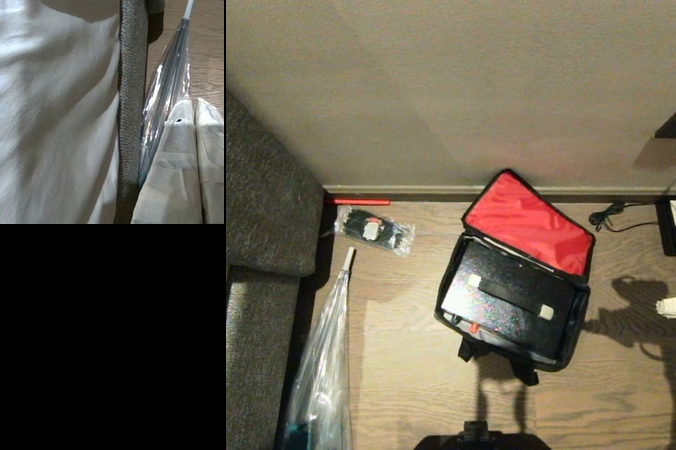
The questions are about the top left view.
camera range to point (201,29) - 0.678 m
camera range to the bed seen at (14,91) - 0.155 m
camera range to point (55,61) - 0.190 m
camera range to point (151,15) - 0.697 m
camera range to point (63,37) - 0.197 m
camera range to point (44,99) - 0.177 m
